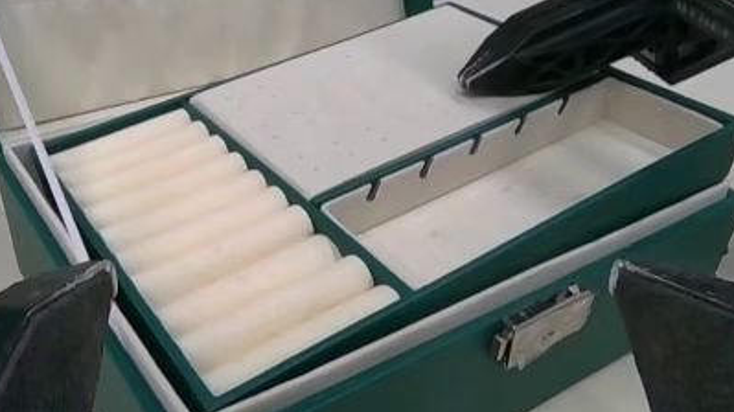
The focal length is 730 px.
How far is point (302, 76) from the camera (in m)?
0.308
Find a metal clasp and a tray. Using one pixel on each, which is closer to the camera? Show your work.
Metal clasp: at (543, 324), depth ≈ 20.1 cm
Tray: at (350, 205), depth ≈ 24.0 cm
Compare the depths: 20.1 < 24.0
Closer to the camera: metal clasp
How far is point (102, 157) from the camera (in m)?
0.272
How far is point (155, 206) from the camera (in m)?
0.244
